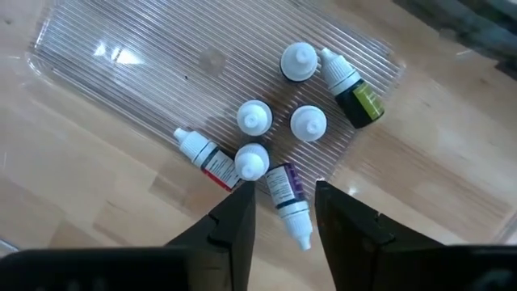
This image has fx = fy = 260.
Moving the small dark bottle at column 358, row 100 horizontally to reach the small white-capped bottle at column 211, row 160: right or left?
left
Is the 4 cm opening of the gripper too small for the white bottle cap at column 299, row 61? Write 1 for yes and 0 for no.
0
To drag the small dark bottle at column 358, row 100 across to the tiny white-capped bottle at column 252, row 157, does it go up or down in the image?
down
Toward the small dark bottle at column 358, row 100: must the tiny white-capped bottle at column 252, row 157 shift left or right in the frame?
right
